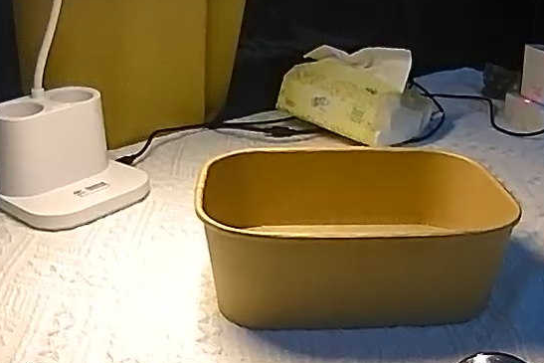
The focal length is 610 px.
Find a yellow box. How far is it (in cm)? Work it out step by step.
Pixel: (327, 255)
Opposite edges: (207, 239), (510, 235)
Size in pixels = √((510 - 207)² + (239 - 235)²) = 303 px
True size ≈ 14.5 cm
Depth = focal length × true size / size in pixels = 610 × 14.5 / 303 = 29.2 cm
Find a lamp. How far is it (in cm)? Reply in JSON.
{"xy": [57, 179], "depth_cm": 43.1}
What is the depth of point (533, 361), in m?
0.268
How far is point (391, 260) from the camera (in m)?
0.276
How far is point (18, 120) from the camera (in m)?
0.403
